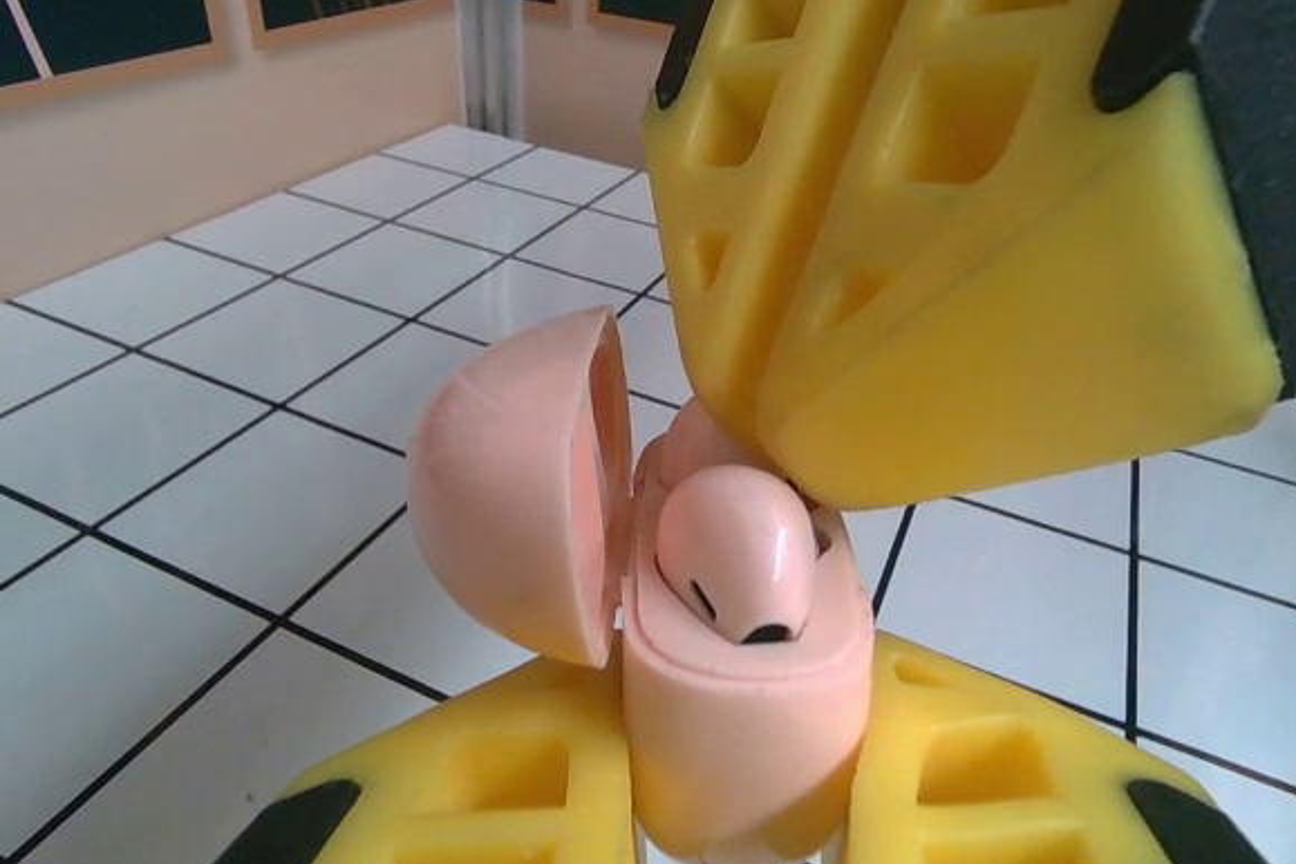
Looking at the earbud @ column 733, row 527, how wide is it (centimetres)? Return JSON.
Answer:
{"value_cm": 1.2}
distance camera the earbud @ column 733, row 527
I need it in centimetres. Return JSON.
Answer:
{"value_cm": 6.5}
Any idea how far the lid @ column 520, row 457 is from the earbud @ column 733, row 527 (centimetres)? Return JSON.
Answer:
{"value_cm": 1.6}
